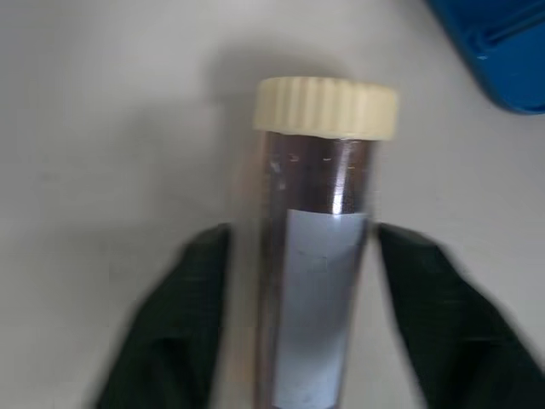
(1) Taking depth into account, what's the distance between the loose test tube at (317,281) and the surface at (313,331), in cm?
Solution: 1.5 cm
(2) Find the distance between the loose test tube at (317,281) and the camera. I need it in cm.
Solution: 8.6 cm
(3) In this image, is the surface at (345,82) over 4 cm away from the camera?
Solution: yes
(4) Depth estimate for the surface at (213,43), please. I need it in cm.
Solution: 9.4 cm
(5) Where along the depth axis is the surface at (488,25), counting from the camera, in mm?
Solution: 90 mm
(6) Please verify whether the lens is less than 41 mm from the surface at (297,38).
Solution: no
